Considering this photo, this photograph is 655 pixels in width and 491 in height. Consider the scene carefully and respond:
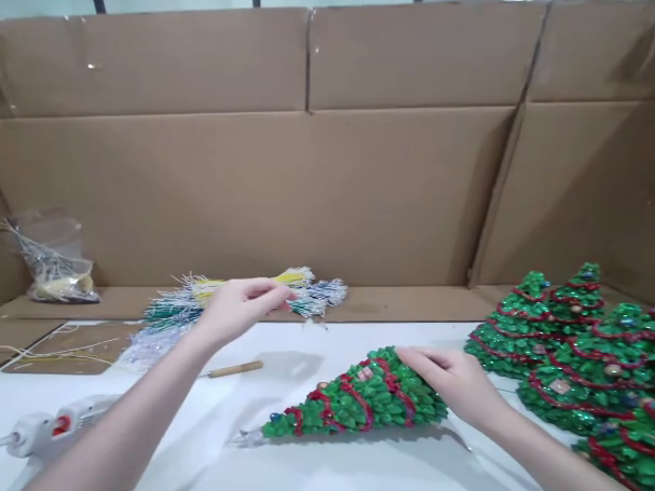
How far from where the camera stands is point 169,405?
0.780 ft

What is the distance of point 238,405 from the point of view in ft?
1.16

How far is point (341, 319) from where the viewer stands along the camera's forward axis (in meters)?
0.58

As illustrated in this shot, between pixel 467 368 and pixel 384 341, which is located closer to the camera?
pixel 467 368

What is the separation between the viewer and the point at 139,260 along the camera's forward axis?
67.2cm

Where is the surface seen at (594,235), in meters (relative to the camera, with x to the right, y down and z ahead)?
(0.499, -0.020, 0.723)

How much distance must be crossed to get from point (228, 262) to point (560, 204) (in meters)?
0.65

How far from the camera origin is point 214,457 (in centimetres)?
27.9

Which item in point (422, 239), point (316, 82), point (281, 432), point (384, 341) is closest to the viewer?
point (281, 432)

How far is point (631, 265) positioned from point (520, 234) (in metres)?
0.24

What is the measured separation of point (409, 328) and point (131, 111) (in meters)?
0.68

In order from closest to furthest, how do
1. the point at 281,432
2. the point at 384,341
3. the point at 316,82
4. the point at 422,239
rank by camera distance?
1. the point at 281,432
2. the point at 384,341
3. the point at 316,82
4. the point at 422,239

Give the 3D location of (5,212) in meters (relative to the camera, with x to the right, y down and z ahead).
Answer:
(-0.645, -0.089, 0.607)

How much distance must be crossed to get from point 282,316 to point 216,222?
28.0 cm

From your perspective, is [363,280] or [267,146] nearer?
[267,146]

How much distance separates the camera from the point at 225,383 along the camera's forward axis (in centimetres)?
38.8

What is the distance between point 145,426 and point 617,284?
90.4 cm

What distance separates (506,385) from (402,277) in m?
0.35

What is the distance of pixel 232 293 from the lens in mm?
310

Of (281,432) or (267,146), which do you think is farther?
(267,146)

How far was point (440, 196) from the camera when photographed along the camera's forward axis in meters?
0.68

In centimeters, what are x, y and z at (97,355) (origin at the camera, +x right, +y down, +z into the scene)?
(-32.9, 20.8, 42.5)

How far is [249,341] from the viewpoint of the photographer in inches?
19.19
